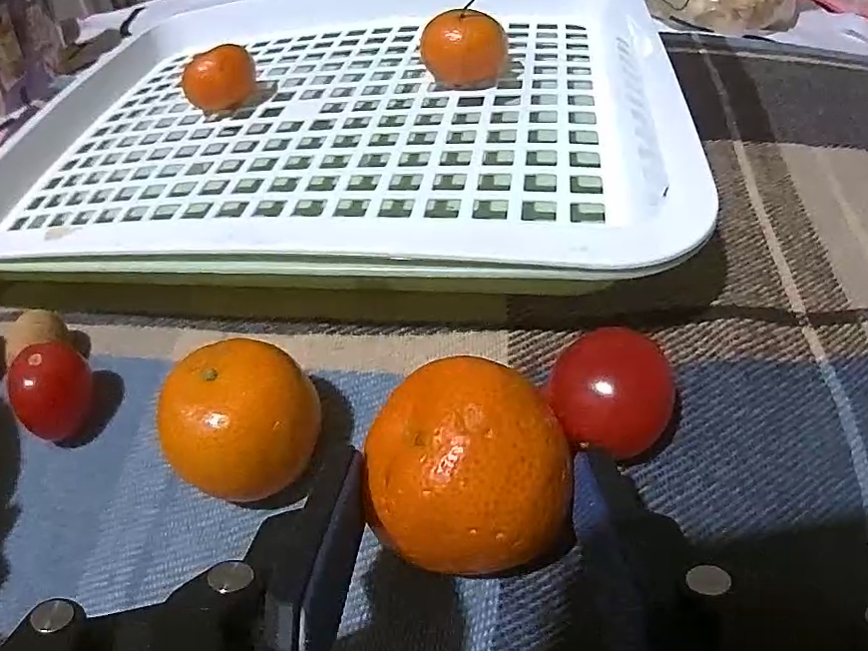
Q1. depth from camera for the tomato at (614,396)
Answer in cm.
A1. About 13.0 cm

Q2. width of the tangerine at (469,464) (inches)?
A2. About 1.5 in

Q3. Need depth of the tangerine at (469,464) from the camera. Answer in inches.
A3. About 4.1 in

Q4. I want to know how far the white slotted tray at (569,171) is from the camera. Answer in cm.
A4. About 21.1 cm

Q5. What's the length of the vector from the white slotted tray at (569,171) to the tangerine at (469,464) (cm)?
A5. About 13.5 cm

